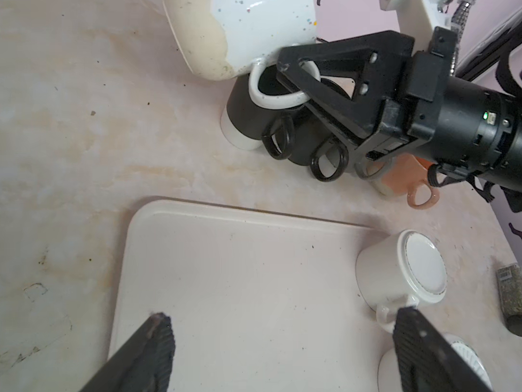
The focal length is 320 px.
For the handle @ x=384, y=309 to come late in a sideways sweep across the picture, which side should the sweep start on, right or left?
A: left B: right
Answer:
A
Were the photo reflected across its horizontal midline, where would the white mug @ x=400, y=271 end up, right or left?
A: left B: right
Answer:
B
